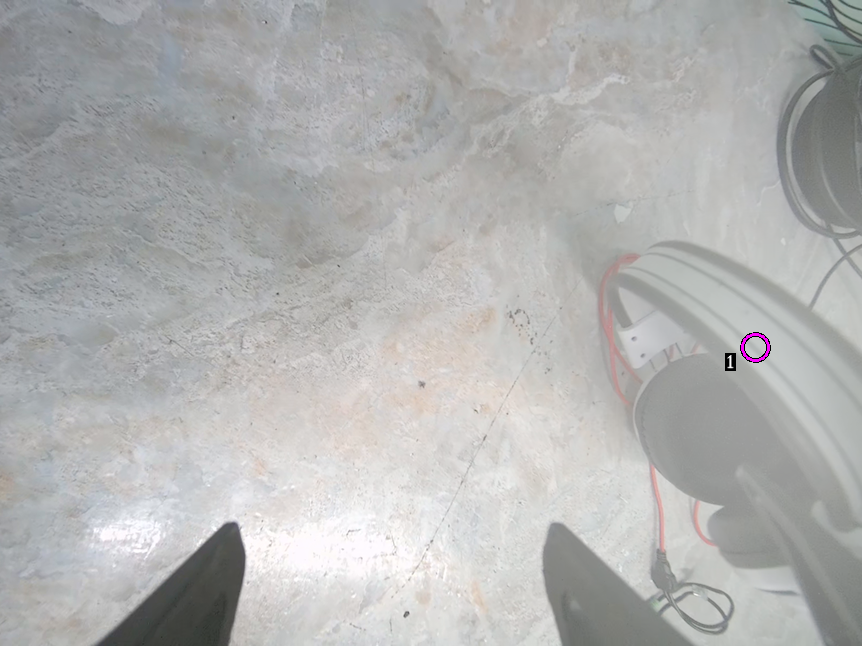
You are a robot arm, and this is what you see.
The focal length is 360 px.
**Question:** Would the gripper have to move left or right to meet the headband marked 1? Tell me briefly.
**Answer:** Right.

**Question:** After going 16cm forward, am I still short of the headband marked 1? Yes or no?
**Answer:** No

